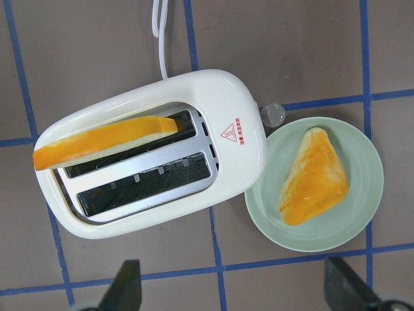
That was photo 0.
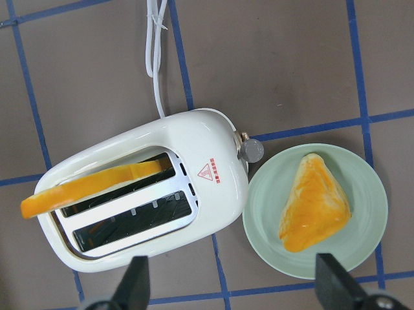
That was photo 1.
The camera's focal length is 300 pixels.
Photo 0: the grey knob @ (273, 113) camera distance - 299 millimetres
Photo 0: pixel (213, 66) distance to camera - 423 millimetres
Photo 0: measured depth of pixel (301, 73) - 424 millimetres
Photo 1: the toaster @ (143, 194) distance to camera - 303 millimetres
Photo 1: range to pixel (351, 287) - 112 millimetres
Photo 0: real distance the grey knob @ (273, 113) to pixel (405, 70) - 258 millimetres
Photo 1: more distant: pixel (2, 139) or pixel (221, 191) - Pixel (2, 139)
